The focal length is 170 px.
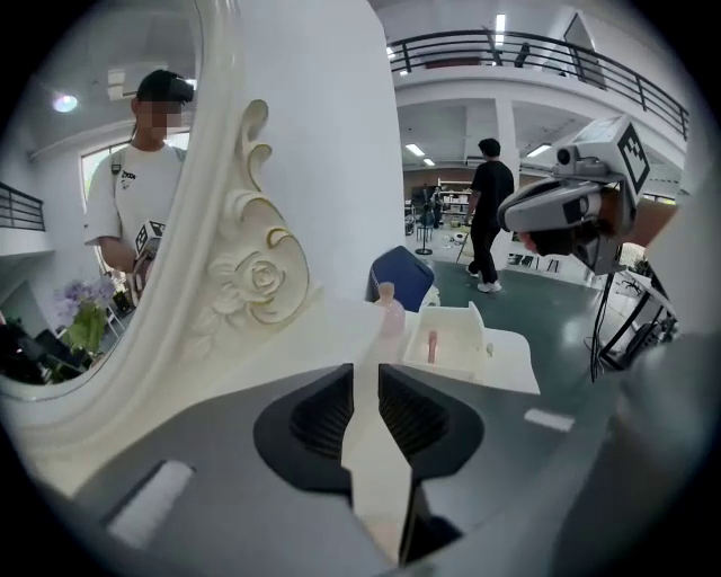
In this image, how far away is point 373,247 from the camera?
559 mm

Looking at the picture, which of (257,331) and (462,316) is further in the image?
(462,316)

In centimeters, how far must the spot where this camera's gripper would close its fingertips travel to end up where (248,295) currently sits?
16.7

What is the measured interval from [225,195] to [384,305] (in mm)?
299

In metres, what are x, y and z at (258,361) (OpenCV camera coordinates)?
(-0.142, 0.103, 0.202)

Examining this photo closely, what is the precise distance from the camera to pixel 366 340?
0.733 ft

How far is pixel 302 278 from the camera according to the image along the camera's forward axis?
0.870ft

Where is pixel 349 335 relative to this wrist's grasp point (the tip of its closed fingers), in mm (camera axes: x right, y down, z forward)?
(-25, 16, 128)

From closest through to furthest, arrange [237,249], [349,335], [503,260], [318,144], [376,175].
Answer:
[237,249] → [349,335] → [318,144] → [376,175] → [503,260]

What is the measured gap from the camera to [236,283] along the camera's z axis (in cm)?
17.3

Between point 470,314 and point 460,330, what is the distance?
0.040 meters

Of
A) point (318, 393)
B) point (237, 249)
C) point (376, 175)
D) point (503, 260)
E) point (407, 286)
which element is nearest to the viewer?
point (318, 393)

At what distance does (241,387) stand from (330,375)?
17.1cm

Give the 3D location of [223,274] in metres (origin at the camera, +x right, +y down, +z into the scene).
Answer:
(-0.156, -0.014, 0.161)

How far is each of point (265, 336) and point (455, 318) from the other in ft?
1.082

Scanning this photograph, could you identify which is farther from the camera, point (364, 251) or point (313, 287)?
point (364, 251)

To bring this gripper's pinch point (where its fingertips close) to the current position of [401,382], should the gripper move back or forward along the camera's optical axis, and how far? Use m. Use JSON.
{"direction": "back", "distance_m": 0.036}

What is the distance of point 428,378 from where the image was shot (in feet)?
0.246

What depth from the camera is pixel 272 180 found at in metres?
0.222

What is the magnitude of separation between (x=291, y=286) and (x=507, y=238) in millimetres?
2668

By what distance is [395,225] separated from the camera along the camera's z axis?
70.8 centimetres

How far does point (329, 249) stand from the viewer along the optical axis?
37.4cm

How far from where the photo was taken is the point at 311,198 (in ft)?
0.984

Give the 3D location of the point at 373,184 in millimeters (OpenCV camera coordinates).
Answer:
(38, -327, 491)

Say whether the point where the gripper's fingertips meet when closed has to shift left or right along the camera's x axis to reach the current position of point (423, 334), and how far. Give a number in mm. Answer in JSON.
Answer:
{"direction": "right", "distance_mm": 117}

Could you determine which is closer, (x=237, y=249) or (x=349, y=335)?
(x=237, y=249)
